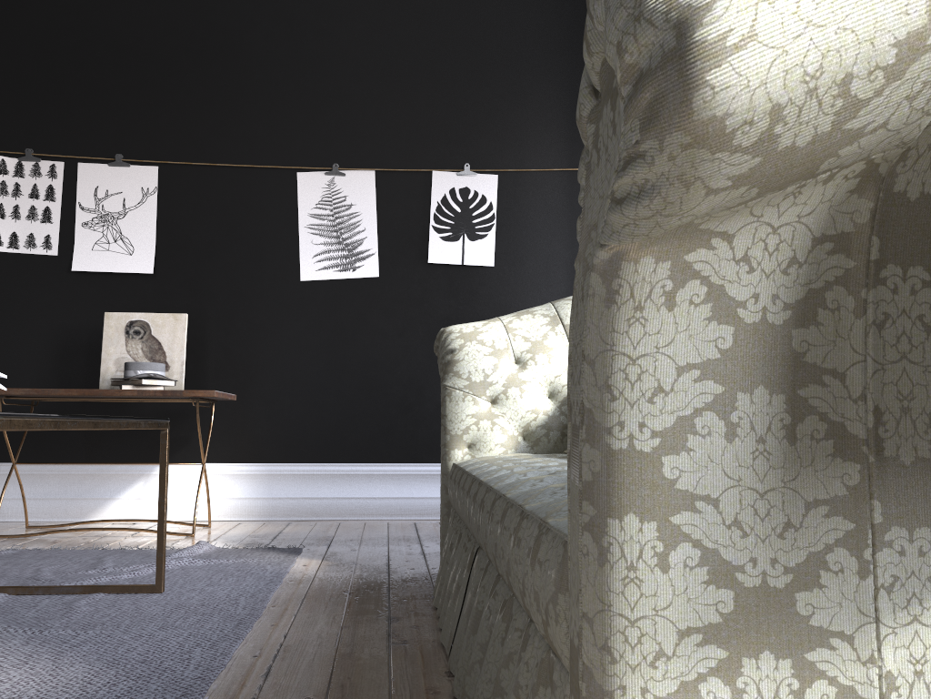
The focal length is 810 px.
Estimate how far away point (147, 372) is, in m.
4.07
